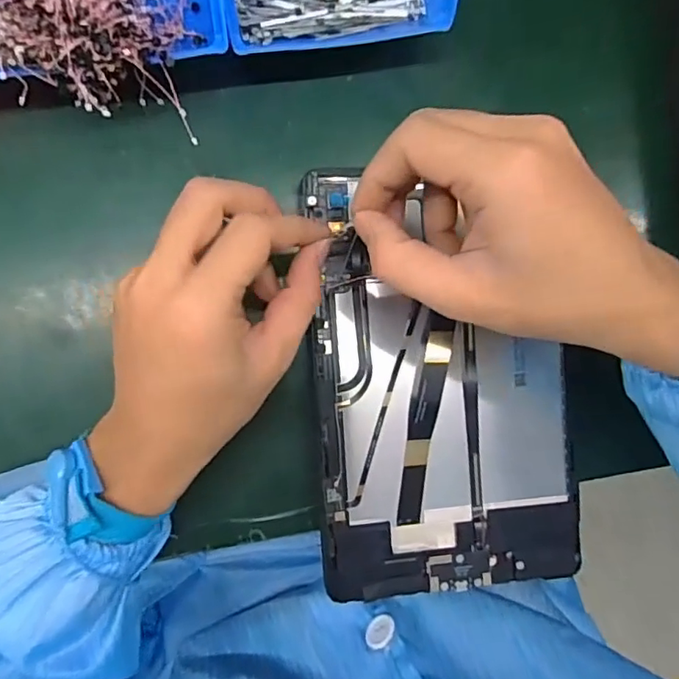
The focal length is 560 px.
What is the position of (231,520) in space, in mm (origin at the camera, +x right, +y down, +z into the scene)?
(-65, 109, 335)

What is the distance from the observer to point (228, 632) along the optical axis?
38.8 cm

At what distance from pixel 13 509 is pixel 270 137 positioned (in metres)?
0.243

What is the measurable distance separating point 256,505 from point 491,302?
214 mm

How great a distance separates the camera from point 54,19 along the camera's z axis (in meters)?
0.253

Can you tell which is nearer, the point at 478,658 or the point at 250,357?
the point at 250,357

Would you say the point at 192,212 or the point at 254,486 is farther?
the point at 254,486

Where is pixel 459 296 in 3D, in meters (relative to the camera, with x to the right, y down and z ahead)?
(0.049, -0.018, 0.227)

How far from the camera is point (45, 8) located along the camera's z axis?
0.251m

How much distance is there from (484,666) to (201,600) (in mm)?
234

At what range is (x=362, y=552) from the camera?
0.313 meters

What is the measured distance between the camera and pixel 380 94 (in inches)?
13.35

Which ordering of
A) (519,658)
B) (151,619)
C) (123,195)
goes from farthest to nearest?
(151,619), (123,195), (519,658)

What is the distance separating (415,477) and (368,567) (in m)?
0.057

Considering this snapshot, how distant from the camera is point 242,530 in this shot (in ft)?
1.091

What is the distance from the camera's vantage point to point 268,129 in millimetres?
334

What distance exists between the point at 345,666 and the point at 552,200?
0.280 m

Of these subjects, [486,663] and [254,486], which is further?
[254,486]

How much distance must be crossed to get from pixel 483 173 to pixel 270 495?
0.247m

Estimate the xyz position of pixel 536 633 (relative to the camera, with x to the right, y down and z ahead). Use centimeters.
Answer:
(10.7, 16.0, 30.2)

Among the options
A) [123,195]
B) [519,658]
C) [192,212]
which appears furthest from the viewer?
[123,195]

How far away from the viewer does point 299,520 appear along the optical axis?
334 millimetres

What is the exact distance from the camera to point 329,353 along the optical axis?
30.9 cm
